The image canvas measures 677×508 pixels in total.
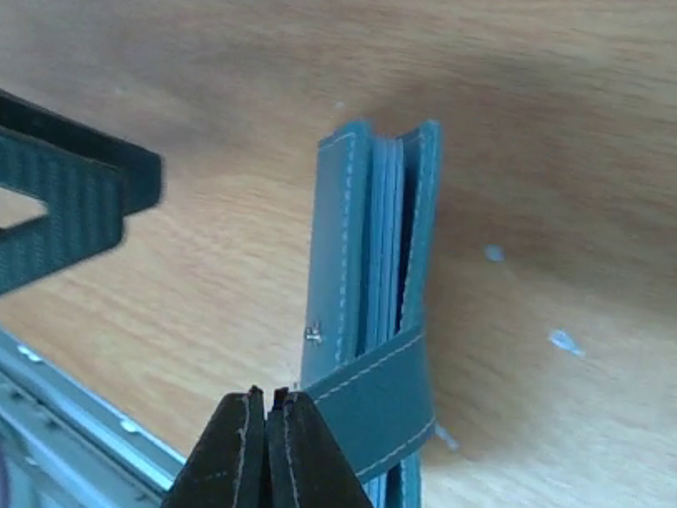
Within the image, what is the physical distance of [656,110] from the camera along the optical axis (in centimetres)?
17.2

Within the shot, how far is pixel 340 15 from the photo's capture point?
212mm

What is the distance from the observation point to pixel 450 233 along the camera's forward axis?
7.79 inches

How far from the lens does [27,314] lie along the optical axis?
290 mm

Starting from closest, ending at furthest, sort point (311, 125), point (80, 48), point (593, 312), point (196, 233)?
point (593, 312), point (311, 125), point (196, 233), point (80, 48)

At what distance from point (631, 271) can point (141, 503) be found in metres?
0.20

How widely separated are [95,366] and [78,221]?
16.8cm

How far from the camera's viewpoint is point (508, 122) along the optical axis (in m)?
0.19

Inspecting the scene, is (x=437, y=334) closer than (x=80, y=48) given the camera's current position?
Yes

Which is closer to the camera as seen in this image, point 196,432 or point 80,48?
point 196,432

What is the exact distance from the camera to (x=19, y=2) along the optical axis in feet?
0.95

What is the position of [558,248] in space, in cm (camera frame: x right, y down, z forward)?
(5.9, -0.2, 18.5)

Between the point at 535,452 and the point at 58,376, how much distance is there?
222 mm

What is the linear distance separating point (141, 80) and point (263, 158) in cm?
7.0

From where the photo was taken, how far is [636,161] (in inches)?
6.88

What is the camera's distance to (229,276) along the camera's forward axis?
0.24 metres

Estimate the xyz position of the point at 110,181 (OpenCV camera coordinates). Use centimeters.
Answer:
(-4.4, -1.4, 12.1)

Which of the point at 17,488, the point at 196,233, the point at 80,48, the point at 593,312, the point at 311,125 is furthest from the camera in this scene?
the point at 17,488

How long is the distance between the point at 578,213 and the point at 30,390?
0.27 meters

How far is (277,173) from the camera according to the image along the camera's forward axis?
225mm

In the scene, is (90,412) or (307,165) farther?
(90,412)

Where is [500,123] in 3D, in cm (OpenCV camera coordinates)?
(4.6, -3.7, 19.0)

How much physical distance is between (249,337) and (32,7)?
19.2 centimetres
